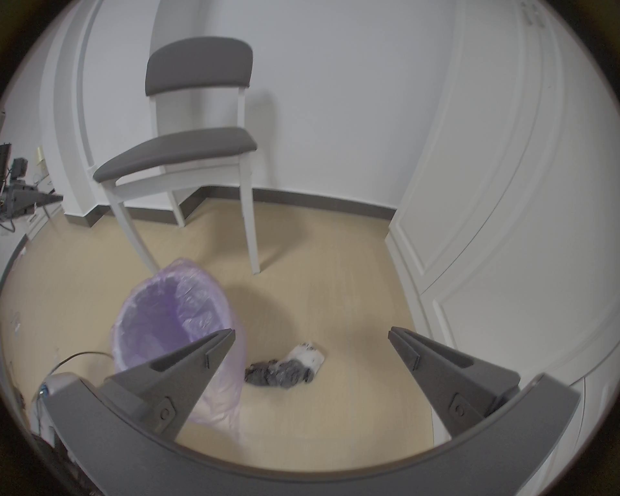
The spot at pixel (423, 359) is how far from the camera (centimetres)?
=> 5.8 cm.
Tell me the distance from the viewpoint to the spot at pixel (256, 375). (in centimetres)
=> 32.4 cm.
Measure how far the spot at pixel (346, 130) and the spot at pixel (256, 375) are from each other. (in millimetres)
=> 960 mm.
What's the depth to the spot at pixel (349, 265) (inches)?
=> 26.9 in.
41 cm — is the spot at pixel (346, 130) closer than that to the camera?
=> No.
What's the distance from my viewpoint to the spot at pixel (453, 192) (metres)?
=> 0.387 m.
